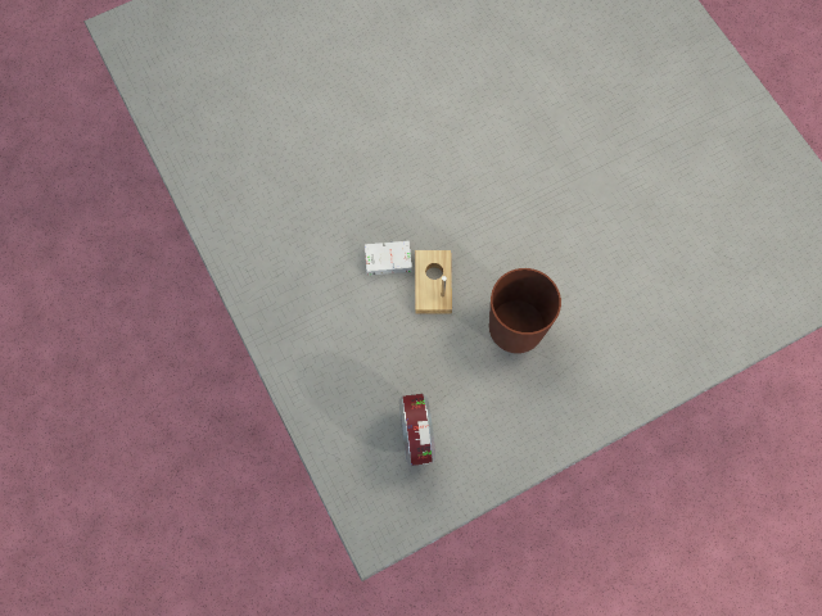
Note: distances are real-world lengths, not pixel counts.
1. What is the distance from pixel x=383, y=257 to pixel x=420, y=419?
Roughly 25 cm.
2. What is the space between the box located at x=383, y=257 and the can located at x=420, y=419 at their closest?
Roughly 18 cm.
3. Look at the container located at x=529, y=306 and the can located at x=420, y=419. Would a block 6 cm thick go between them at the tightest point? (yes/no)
Yes.
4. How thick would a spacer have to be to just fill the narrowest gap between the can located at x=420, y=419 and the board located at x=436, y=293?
Roughly 12 cm.
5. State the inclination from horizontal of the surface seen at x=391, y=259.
Roughly 0 deg.
